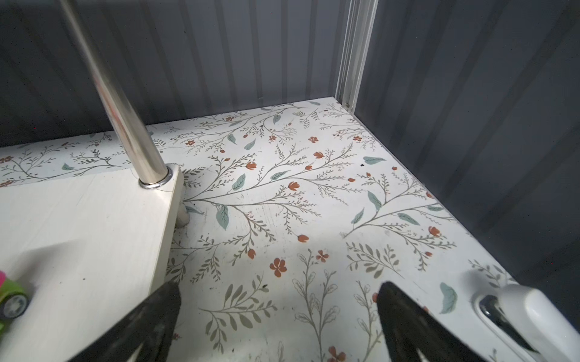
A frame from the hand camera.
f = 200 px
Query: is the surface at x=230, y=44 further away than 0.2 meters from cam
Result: yes
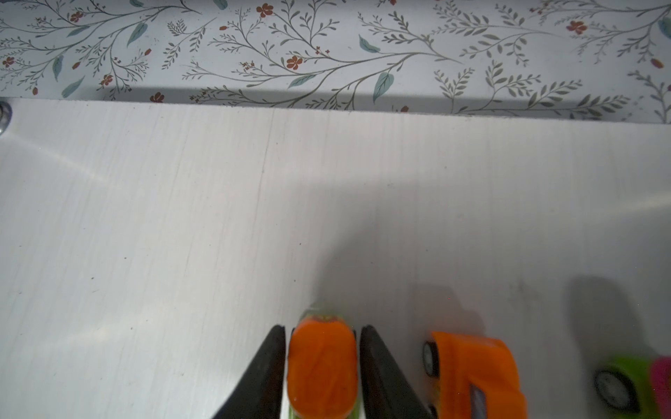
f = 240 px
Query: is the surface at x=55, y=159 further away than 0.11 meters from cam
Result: yes
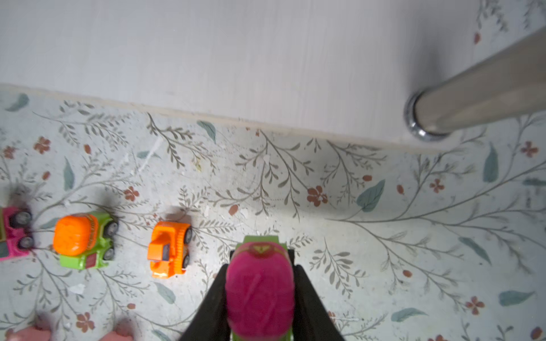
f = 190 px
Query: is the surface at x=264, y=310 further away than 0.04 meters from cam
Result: yes
